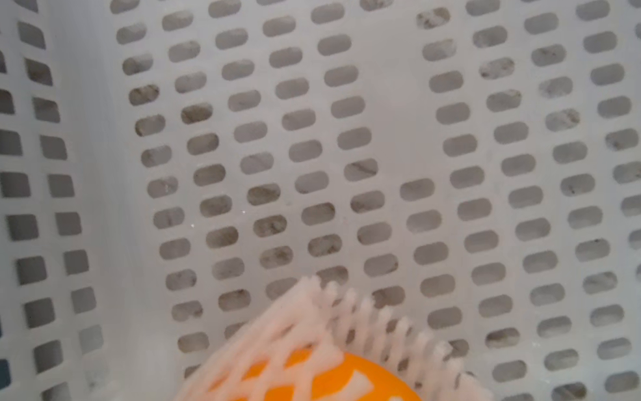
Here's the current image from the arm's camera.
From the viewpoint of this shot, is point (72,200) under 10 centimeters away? No
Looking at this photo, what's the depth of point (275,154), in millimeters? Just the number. 140
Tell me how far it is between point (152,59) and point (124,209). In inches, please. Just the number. 1.8
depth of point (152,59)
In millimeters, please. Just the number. 144
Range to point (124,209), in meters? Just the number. 0.141
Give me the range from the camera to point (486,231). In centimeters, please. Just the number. 13.5
